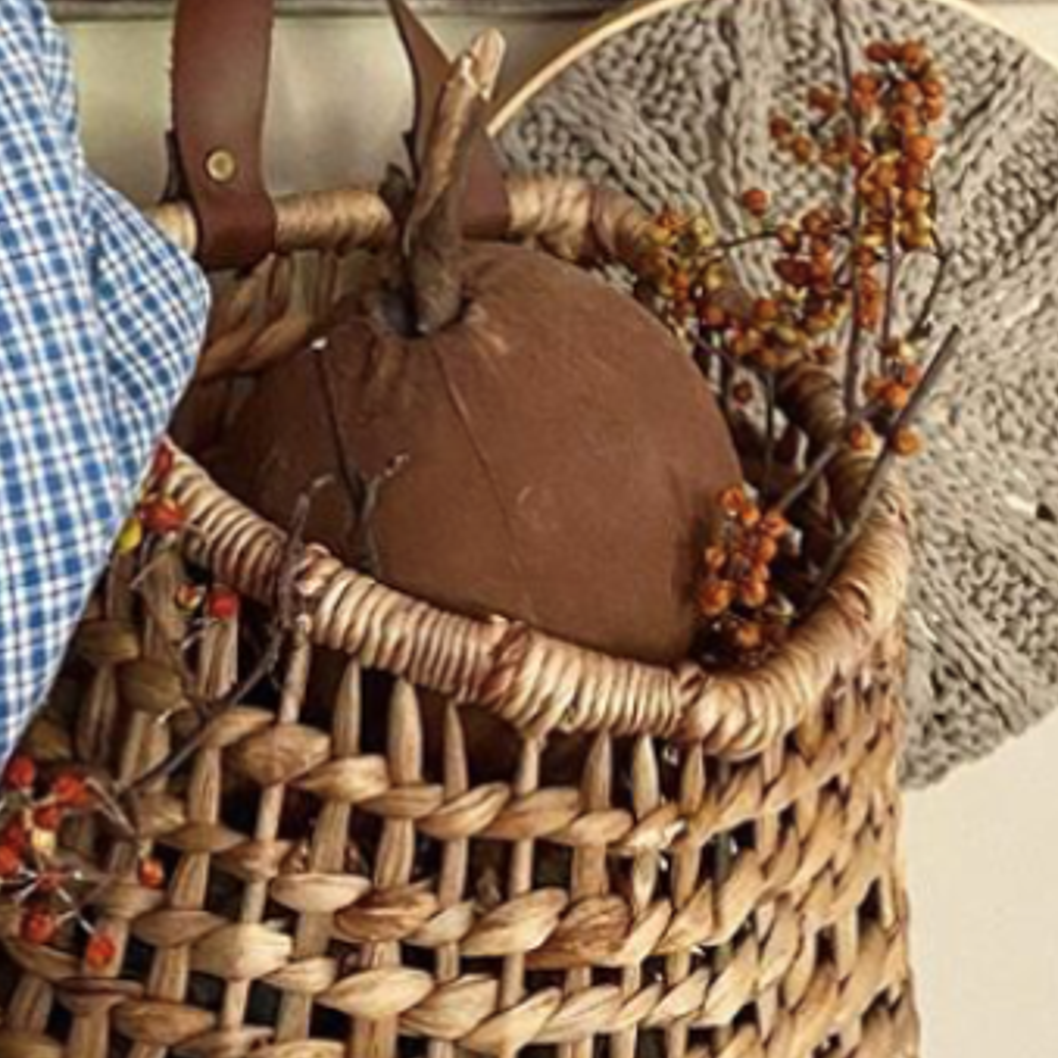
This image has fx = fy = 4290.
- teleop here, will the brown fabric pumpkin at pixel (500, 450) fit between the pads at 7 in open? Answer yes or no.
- yes
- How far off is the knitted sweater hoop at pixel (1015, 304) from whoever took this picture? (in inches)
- 50 in
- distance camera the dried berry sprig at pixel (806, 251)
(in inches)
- 46 in
